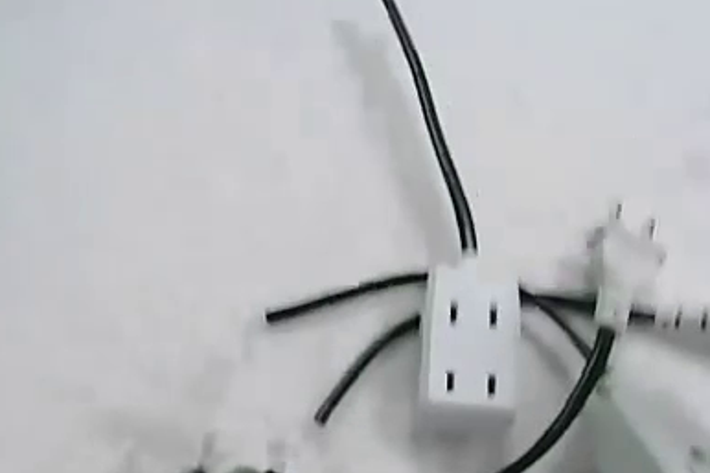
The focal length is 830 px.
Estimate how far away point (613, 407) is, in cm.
23.0
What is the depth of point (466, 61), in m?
0.322
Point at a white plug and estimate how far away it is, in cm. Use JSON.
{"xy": [473, 311], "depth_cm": 24.9}
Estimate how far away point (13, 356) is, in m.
0.290
